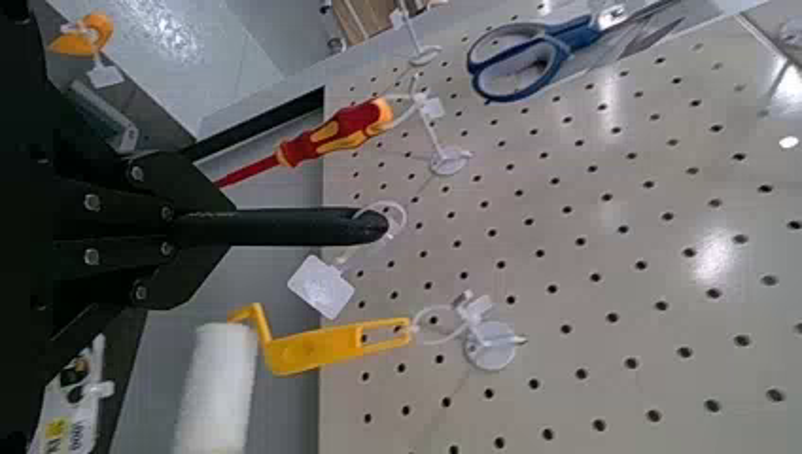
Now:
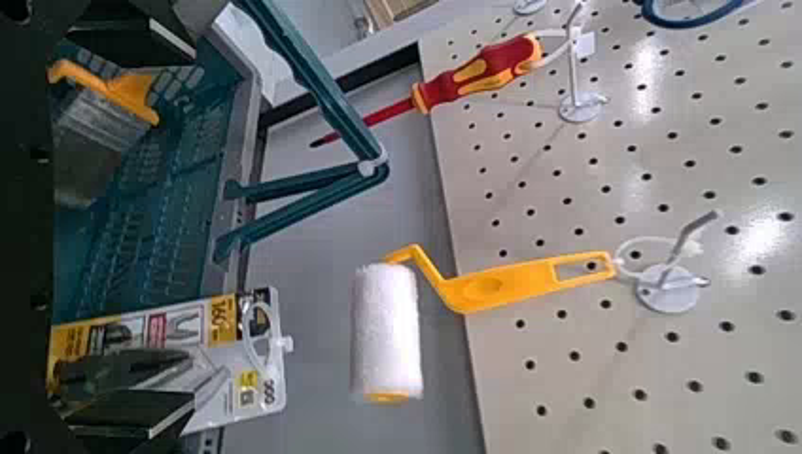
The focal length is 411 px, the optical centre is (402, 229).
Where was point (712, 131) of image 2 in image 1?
[550, 191]
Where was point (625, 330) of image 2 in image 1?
[451, 385]
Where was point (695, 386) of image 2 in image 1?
[499, 443]
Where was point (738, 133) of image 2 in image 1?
[571, 193]
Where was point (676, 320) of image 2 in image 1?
[493, 377]
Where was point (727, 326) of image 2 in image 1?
[534, 383]
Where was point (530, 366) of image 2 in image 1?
[368, 419]
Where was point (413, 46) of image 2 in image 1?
[320, 90]
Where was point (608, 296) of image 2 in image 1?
[443, 350]
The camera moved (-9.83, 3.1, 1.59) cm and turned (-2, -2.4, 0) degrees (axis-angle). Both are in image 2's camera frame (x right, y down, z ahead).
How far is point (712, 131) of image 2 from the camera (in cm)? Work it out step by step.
In image 1: (550, 191)
Lens distortion: small
Corrected for the turn = (550, 191) rotated by (2, 2.4, 0) degrees = (570, 176)
Disparity in x = 570 − 712 = -142 px
Pixels from centre = 570 − 402 = 168 px
Depth = (focal length × move right − pixels from centre × move ahead) / disparity = (411 × (-9.83) − 168 × 1.59) / (-142) = (-4040.13 − 267.12) / (-142) = -4307.25 / (-142) = 30.3 cm
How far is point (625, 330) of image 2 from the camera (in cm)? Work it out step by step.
In image 1: (451, 385)
Lens distortion: small
Corrected for the turn = (451, 385) rotated by (2, 2.4, 0) degrees = (468, 370)
Disparity in x = 468 − 625 = -157 px
Pixels from centre = 468 − 402 = 66 px
Depth = (focal length × move right − pixels from centre × move ahead) / disparity = (411 × (-9.83) − 66 × 1.59) / (-157) = (-4040.13 − 104.94) / (-157) = -4145.07 / (-157) = 26.4 cm
